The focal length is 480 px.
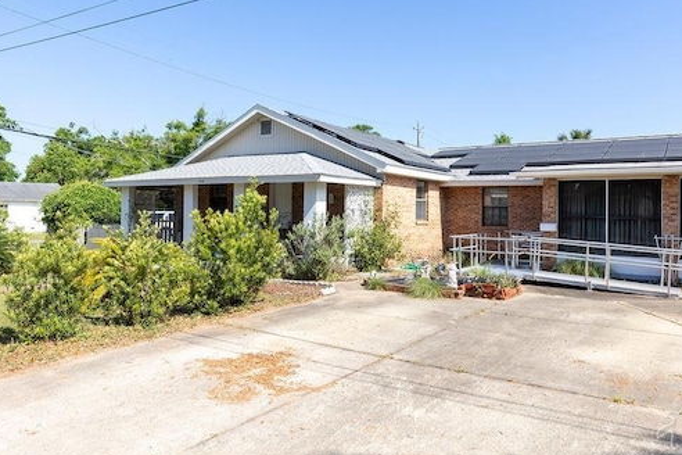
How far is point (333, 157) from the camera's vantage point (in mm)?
15803

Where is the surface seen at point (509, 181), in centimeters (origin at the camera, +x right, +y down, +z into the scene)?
(544, -150, 1518)

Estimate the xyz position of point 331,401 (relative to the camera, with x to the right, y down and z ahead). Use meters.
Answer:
(-0.08, 1.68, 4.76)

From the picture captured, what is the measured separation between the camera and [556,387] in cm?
505

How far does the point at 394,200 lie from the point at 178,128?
3827cm

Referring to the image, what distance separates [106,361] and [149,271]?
1747 mm

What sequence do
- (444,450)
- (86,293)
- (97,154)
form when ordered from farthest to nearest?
(97,154), (86,293), (444,450)

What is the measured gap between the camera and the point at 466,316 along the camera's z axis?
8.48 m

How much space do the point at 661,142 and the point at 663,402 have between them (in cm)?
1194

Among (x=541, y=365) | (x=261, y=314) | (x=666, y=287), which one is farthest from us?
(x=666, y=287)

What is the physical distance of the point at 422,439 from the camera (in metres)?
3.94

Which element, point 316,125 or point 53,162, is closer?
point 316,125

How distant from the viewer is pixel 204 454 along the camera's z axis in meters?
3.79

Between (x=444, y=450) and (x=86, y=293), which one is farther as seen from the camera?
(x=86, y=293)

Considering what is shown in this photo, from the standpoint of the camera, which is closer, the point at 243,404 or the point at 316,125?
the point at 243,404

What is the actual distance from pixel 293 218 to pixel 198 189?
3973 millimetres

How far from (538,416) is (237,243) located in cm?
592

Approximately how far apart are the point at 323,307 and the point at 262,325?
1.72m

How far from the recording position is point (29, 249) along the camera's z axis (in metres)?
6.93

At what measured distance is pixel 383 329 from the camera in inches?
300

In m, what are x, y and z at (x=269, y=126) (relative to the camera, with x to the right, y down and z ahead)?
(-2.57, -3.65, 17.44)

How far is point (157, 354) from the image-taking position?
641 cm

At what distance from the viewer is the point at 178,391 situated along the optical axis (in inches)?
200
